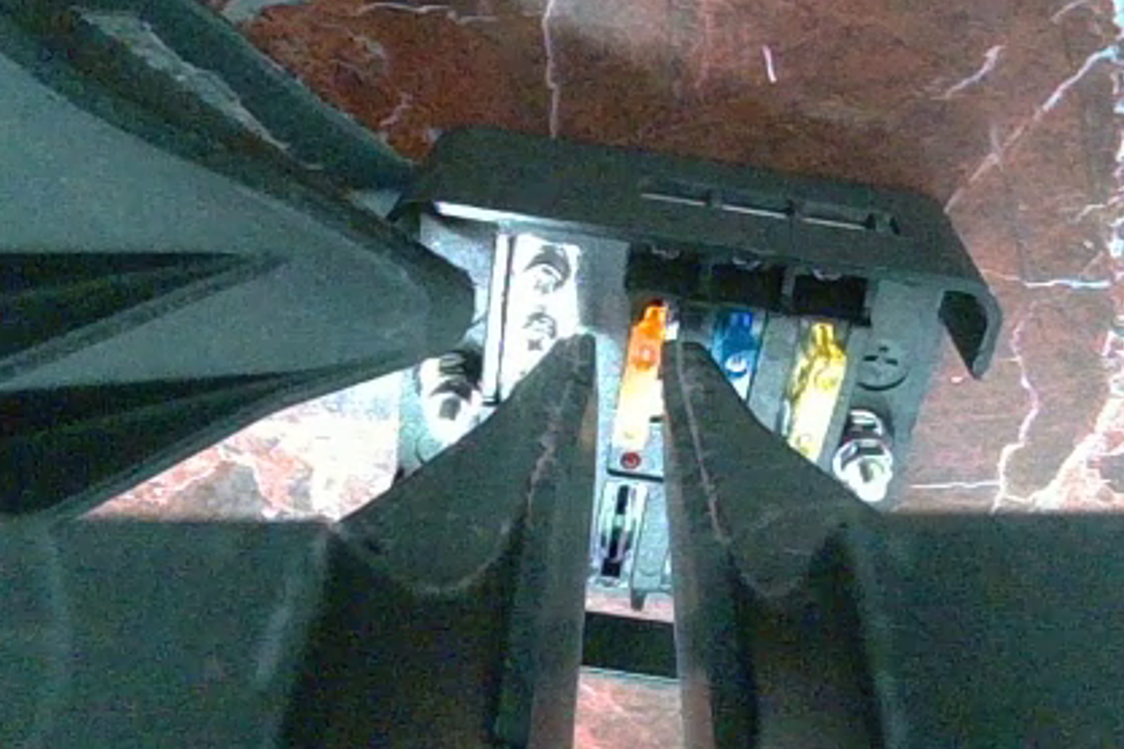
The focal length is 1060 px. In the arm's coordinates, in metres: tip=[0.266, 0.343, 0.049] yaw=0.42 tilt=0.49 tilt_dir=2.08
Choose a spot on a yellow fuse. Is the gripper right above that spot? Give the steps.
Yellow fuse: at (818, 381)
Going straight down, the gripper lands at: (594, 357)
Error right in the picture ≈ 0.032 m
Error up in the picture ≈ -0.005 m
Picture right, in the arm's axes = (cos(yaw), sin(yaw)) = (cos(0.42), sin(0.42)) = (0.913, 0.408)
Picture up, in the arm's axes = (-sin(yaw), cos(yaw)) = (-0.408, 0.913)
Move = error right × picture right + error up × picture up = 0.032 × (0.913, 0.408) + (-0.005) × (-0.408, 0.913) = (0.031, 0.008) m
Target = tip + move = (0.266, 0.343) + (0.031, 0.008) = (0.297, 0.351) m
Distance to move = √(0.031² + 0.008²) = 0.032 m
Lined up (within 0.02 m)? 0.032 ≥ 0.02, so no
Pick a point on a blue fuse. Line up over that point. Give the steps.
Blue fuse: at (739, 330)
Going straight down, the gripper lands at: (594, 357)
Error right in the picture ≈ 0.020 m
Error up in the picture ≈ 0.001 m
Picture right, in the arm's axes = (cos(yaw), sin(yaw)) = (cos(0.42), sin(0.42)) = (0.913, 0.408)
Picture up, in the arm's axes = (-sin(yaw), cos(yaw)) = (-0.408, 0.913)
Move = error right × picture right + error up × picture up = 0.020 × (0.913, 0.408) + 0.001 × (-0.408, 0.913) = (0.018, 0.009) m
Target = tip + move = (0.266, 0.343) + (0.018, 0.009) = (0.284, 0.352) m
Distance to move = √(0.018² + 0.009²) = 0.02012 m
Lined up before moving (within 0.02 m)? 0.02012 ≥ 0.02, so no
